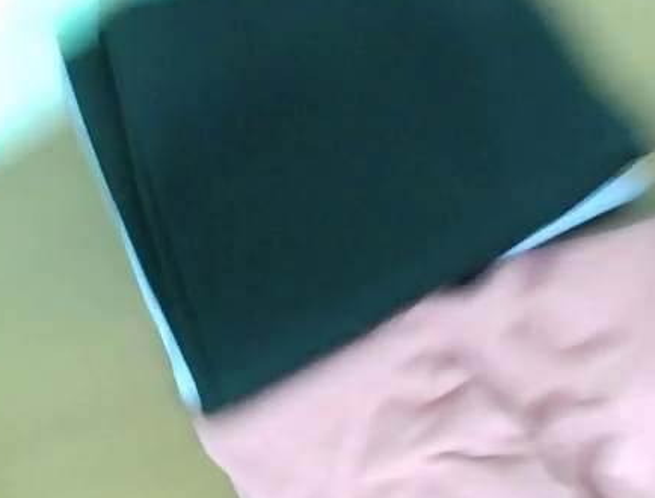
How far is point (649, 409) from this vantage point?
0.821 feet

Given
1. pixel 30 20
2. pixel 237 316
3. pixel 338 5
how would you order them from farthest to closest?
pixel 30 20 → pixel 338 5 → pixel 237 316

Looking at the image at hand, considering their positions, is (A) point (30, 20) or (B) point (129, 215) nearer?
(B) point (129, 215)

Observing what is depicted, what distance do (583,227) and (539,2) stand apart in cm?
10.8

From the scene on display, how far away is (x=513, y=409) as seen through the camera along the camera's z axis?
258mm

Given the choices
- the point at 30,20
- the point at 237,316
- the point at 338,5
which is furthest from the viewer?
the point at 30,20

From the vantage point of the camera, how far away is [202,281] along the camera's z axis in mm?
243

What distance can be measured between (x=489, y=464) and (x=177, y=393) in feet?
0.46

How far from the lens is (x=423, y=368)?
0.867ft

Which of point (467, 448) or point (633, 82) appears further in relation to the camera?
point (633, 82)

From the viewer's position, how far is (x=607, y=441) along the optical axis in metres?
0.25

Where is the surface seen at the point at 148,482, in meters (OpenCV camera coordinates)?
(-0.081, 0.104, 0.265)

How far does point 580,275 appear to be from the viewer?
272 millimetres

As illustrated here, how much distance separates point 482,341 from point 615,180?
0.315 ft

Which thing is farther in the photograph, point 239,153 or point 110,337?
point 110,337

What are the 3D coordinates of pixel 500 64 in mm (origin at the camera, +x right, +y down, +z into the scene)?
(72, -77, 249)

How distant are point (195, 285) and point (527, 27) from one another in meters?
0.18

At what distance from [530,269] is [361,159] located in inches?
3.56

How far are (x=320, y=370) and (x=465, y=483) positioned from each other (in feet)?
0.26

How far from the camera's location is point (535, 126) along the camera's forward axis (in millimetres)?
243

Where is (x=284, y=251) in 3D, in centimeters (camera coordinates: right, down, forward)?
(-1.6, 0.1, 24.3)

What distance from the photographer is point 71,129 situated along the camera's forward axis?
0.32 metres

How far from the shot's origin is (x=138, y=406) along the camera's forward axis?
0.28m
